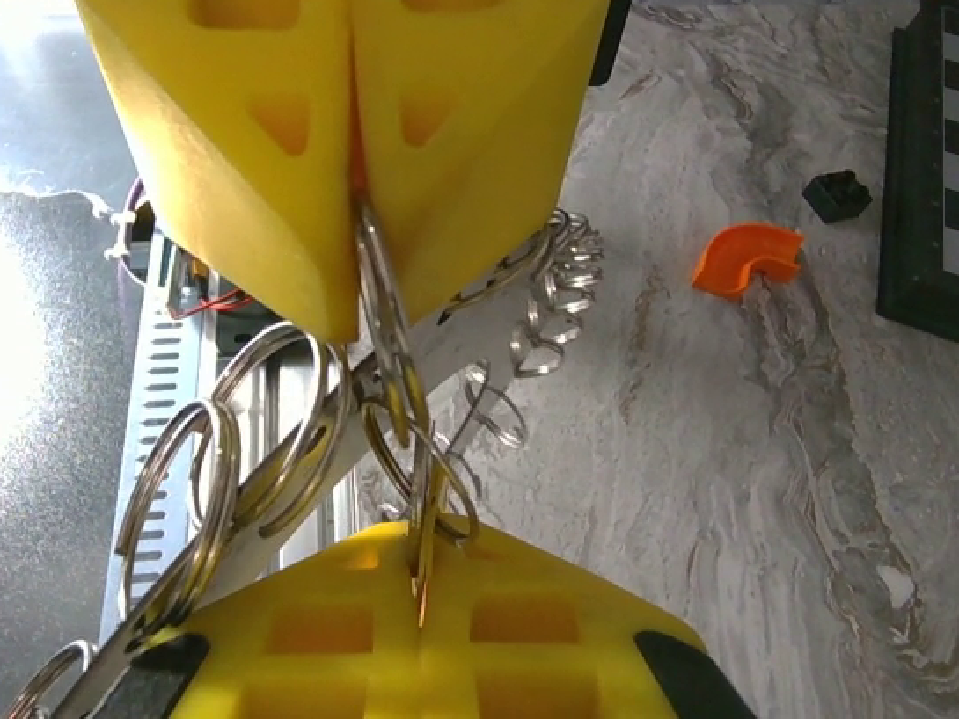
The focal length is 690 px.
How wide does the small black block measure? (in centimeters)
=> ~3.6 cm
Find the depth of the small black block. (in centimeters)
=> ~50.5 cm
